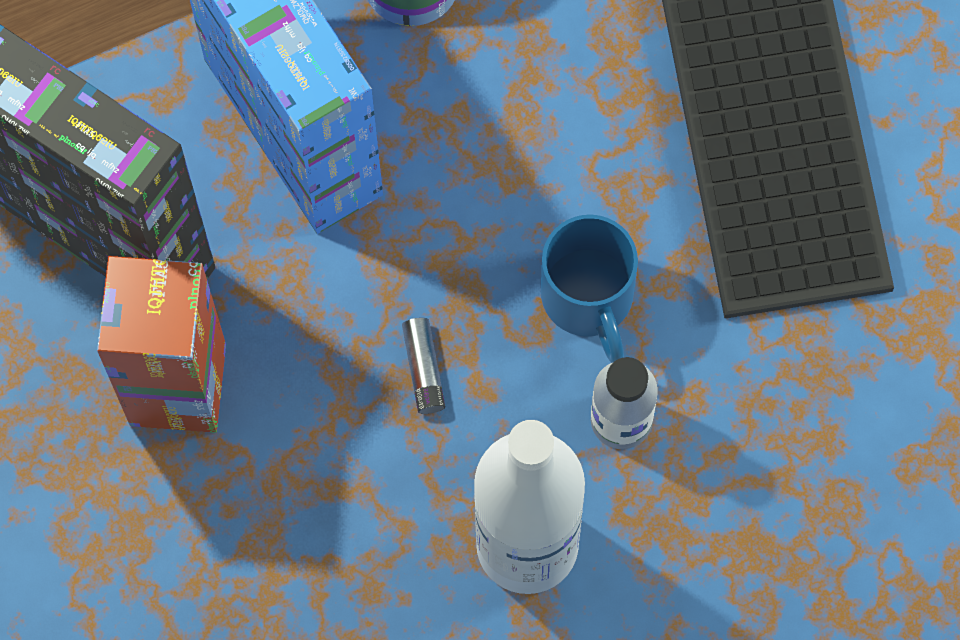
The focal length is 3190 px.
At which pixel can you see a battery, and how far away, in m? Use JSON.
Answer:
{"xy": [423, 365], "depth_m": 2.386}

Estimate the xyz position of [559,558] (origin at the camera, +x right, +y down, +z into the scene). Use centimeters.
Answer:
(5.7, 17.0, 227.3)

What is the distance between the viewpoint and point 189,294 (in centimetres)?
221.1

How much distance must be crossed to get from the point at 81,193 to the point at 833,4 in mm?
628

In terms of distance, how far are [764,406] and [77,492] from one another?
51.9cm

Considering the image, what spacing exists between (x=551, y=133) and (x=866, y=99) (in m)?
0.246

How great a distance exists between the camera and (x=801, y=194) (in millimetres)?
2430

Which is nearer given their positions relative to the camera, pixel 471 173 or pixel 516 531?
pixel 516 531

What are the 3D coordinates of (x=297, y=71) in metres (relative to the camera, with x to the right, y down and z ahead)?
(-0.128, -0.174, 2.230)

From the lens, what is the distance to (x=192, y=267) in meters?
2.216

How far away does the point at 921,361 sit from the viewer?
2406 millimetres

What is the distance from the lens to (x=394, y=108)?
2468mm

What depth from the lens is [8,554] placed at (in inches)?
93.22

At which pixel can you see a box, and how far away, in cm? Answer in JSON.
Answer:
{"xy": [297, 100], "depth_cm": 222.4}

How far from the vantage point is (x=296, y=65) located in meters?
2.231

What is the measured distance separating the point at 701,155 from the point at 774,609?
13.94 inches

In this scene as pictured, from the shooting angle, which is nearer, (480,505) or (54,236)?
(480,505)

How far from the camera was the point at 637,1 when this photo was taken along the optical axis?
2492 millimetres
